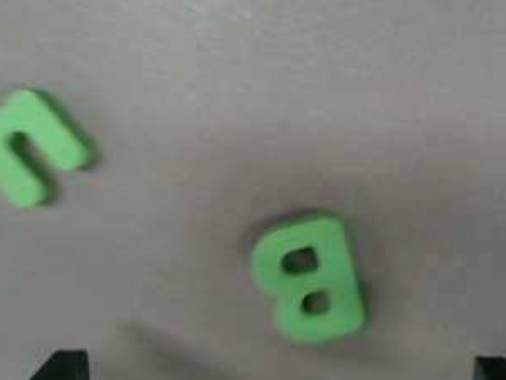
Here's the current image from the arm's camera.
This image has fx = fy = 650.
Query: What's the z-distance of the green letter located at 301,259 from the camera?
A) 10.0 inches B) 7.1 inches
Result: B)
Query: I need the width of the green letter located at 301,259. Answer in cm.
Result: 2.4 centimetres
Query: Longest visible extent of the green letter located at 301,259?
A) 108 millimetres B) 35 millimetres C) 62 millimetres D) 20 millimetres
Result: B)
